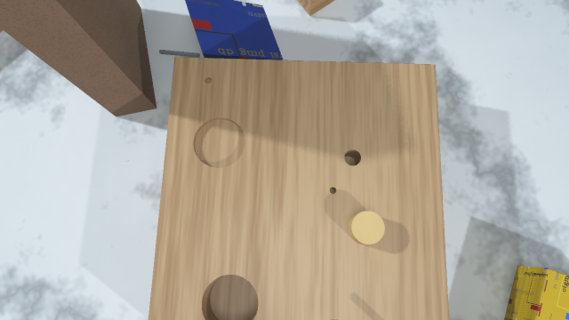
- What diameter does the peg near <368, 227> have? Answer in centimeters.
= 2
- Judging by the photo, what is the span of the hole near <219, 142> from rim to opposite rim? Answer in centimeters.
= 4
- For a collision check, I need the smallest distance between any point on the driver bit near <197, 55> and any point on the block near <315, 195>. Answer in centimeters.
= 3
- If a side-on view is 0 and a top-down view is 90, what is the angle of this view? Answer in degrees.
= 77
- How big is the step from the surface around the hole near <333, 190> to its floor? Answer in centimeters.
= 1
